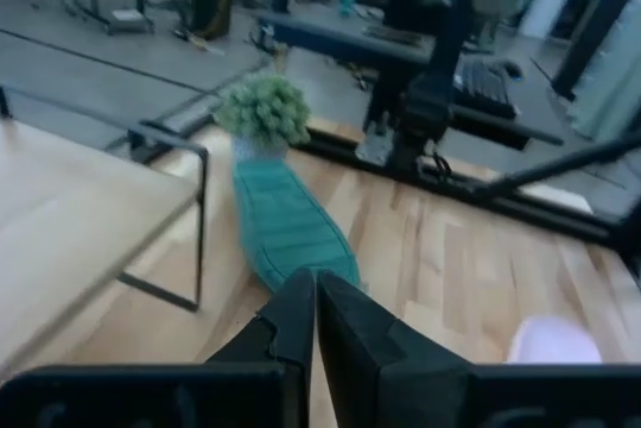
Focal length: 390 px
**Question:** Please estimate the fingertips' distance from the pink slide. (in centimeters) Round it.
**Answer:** 40cm

